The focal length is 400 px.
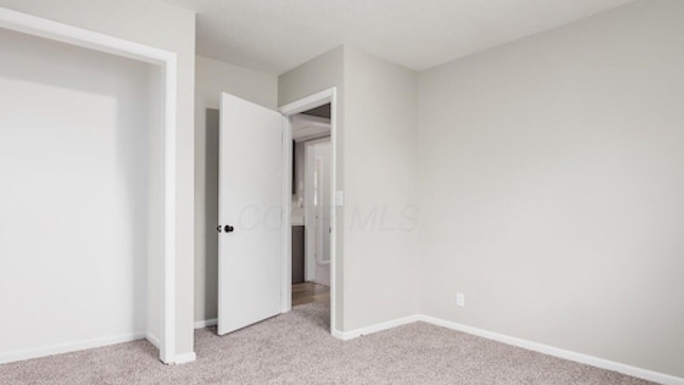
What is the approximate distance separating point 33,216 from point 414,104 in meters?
3.35

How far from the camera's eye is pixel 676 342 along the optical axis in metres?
2.50

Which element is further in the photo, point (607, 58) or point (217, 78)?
point (217, 78)

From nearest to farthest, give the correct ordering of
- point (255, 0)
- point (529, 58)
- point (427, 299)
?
point (255, 0) → point (529, 58) → point (427, 299)

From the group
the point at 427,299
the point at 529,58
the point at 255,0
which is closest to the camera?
the point at 255,0

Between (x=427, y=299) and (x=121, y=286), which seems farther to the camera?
(x=427, y=299)

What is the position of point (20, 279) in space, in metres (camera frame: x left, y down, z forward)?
(2.27, 0.61, 2.72)

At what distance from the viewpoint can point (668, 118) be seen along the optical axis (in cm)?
261

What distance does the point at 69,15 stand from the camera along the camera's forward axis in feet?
7.78

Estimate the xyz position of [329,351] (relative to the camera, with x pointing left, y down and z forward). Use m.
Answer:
(0.10, 1.21, 2.99)

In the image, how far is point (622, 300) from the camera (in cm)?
271

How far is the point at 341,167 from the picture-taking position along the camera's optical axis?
135 inches

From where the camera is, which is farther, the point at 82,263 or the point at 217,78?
the point at 217,78

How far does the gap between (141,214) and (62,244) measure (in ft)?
1.95

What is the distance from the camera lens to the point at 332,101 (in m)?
3.51

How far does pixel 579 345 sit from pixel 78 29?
389cm

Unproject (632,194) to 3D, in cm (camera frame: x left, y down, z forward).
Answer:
(-190, 2, 271)

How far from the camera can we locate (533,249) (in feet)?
10.5

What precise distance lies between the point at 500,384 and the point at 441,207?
173 cm

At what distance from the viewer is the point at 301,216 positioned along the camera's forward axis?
6370 millimetres

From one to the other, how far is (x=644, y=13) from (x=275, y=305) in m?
3.65

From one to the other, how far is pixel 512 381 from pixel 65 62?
12.5ft

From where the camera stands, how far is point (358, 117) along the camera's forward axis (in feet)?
11.5
